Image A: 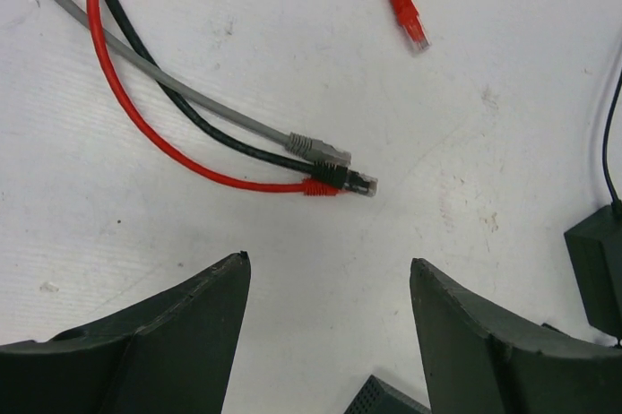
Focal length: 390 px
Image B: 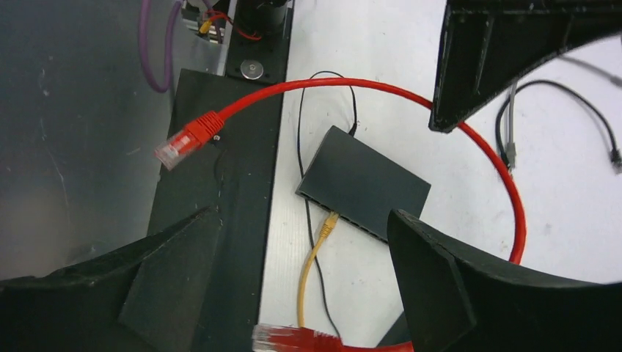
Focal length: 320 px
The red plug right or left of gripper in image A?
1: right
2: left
1
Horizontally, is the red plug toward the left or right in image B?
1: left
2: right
1
